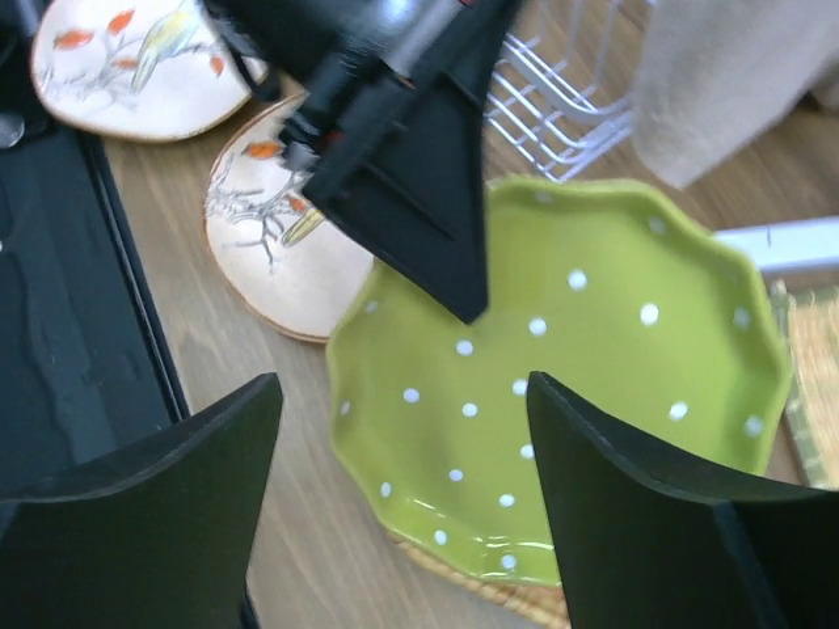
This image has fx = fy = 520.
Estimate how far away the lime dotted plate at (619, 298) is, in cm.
21.7
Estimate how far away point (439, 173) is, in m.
0.178
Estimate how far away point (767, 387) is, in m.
0.210
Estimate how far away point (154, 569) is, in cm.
7.9
